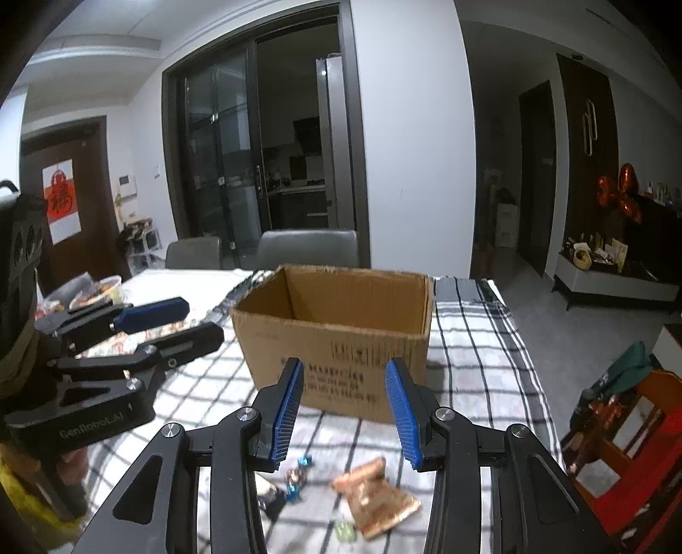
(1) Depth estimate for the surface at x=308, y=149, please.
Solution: approx. 3.38 meters
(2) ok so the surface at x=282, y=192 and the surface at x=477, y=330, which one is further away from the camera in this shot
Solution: the surface at x=282, y=192
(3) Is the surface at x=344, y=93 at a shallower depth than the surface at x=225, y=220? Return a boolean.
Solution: true
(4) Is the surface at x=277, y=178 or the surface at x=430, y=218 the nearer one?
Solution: the surface at x=430, y=218
